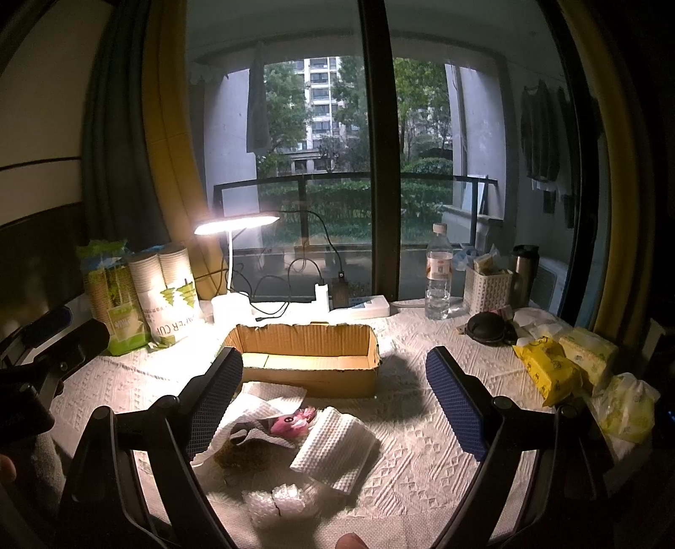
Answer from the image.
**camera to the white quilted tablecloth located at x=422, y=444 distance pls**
That's 28 cm.

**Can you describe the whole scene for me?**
A table with a white textured cloth stands in front of a glass door or window, with trees and a tall building outside. A lit desk lamp, an open cardboard box, a clear bottle and several packets are on it, with white cloths and a small pink item near the front. Black gripper parts reach in from the bottom of the view.

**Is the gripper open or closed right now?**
It's open, with a wide gap between the two jaws.

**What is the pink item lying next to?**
It's next to a white waffle-textured cloth, in front of the cardboard box.

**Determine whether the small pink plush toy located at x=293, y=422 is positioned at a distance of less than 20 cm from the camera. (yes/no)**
No.

